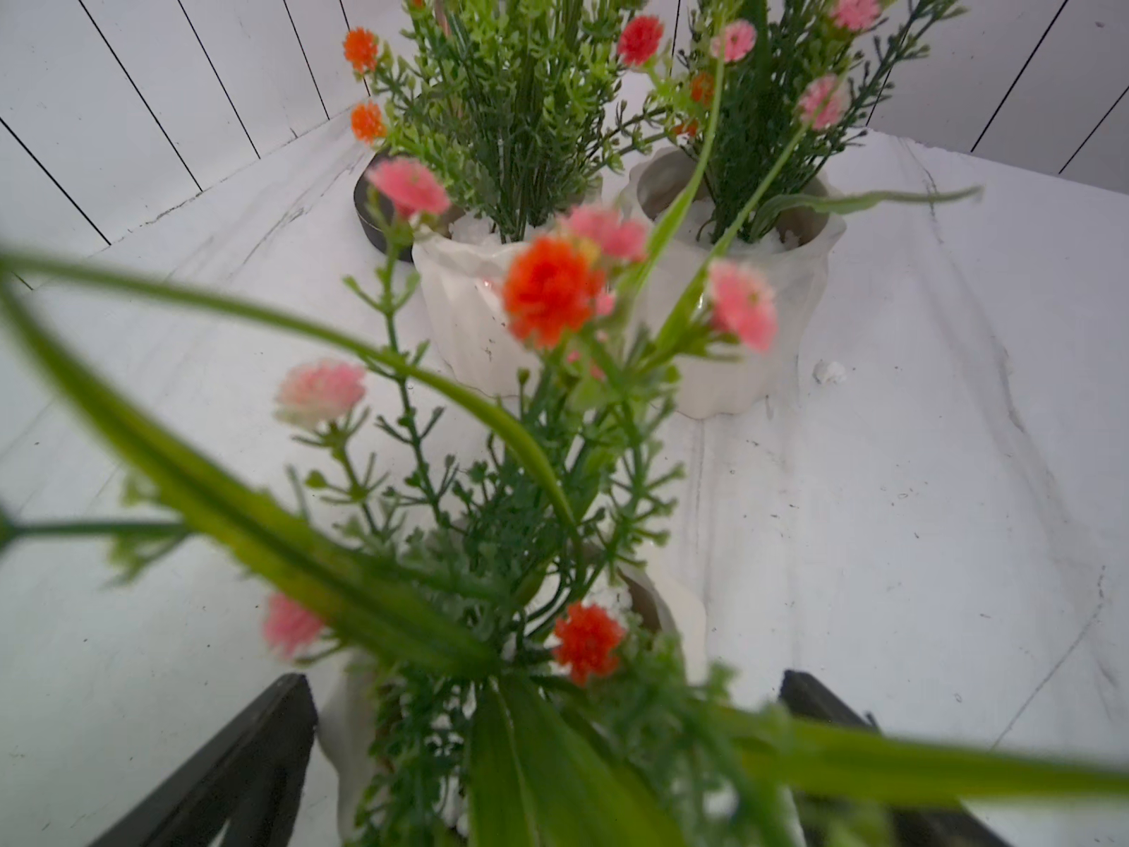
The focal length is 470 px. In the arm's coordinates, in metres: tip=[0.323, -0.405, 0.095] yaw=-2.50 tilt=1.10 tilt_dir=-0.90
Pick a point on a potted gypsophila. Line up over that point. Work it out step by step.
Potted gypsophila: at (781, 63)
Going straight down, the gripper lands at: (549, 735)
Error right in the image: about 0.075 m
Error up in the image: about 0.146 m
Image right, in the arm's axes = (cos(yaw), sin(yaw)) = (cos(-2.50), sin(-2.50)) = (-0.801, -0.598)
Image up, in the arm's axes = (-sin(yaw), cos(yaw)) = (0.598, -0.801)
Move = error right * image right + error up * image up = 0.075 * (-0.801, -0.598) + 0.146 * (0.598, -0.801) = (0.027, -0.162) m
New position = tip + move = (0.323, -0.405) + (0.027, -0.162) = (0.350, -0.567) m
Distance to move = sqrt(0.027^2 + (-0.162)^2) = 0.164 m
Lined up to begin with (within 0.02 m)? 0.164 >= 0.02, so no
